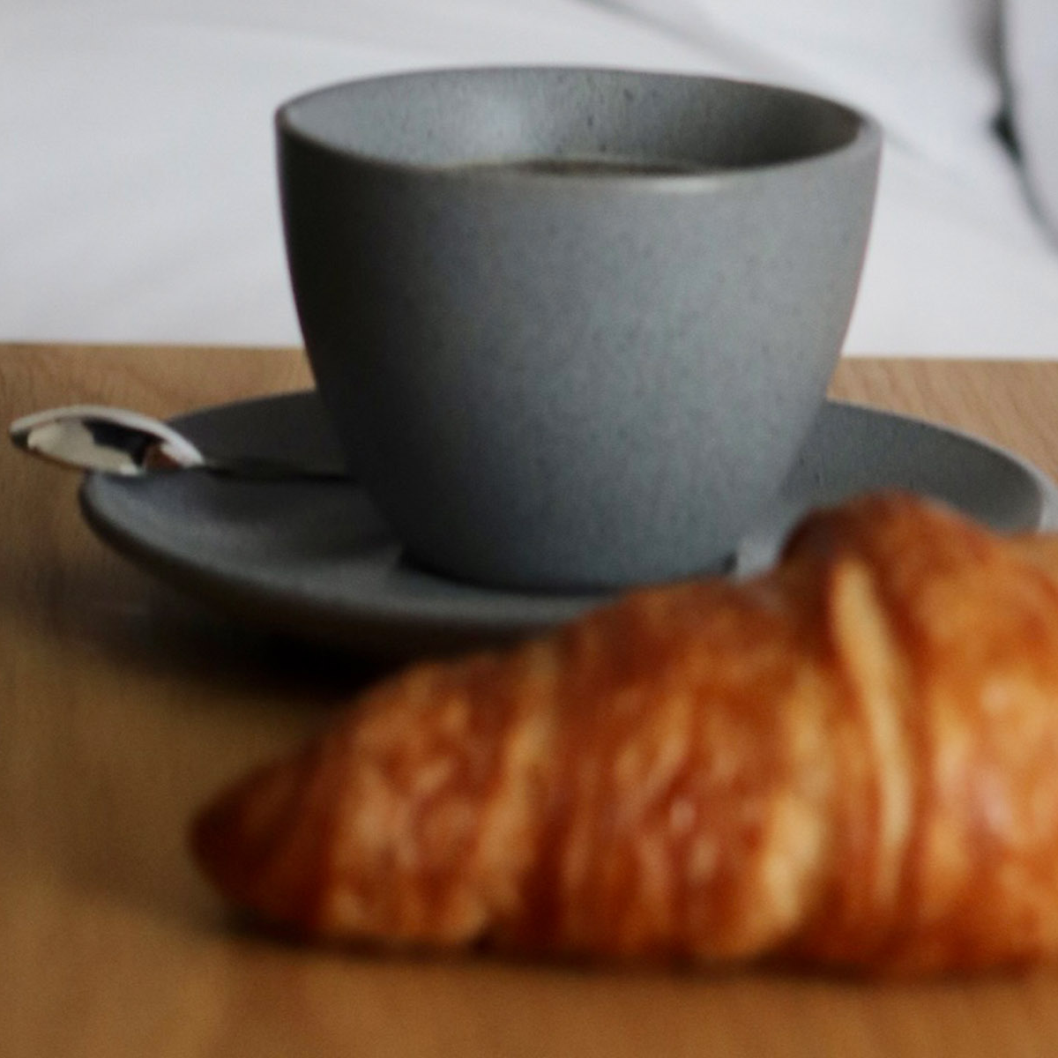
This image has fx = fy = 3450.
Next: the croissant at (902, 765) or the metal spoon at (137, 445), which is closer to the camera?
The croissant.
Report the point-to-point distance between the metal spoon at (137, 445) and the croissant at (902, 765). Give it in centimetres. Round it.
18cm.
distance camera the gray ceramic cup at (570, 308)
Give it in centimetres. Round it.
45cm.
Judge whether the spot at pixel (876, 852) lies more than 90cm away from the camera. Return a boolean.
False
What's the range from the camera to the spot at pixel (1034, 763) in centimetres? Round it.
40cm.
